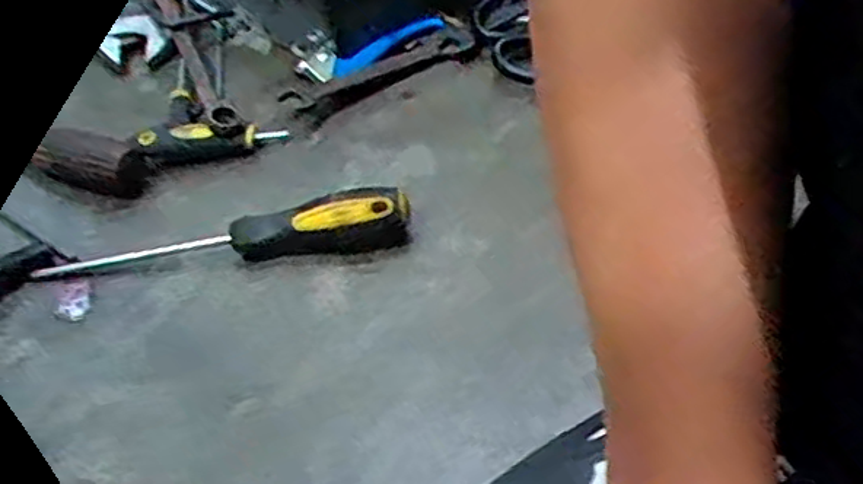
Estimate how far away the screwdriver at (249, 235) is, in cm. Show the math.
Edge pixels: (33, 278), (410, 211)
Actual size parallel to the image plane: about 22.0 cm
Size in the image = sqrt((410 - 33)^2 + (278 - 211)^2) = 383 px
Focal length: about 870 px
Depth = focal length * actual size / size in the image = 870 * 22.0 / 383 = 50.0 cm
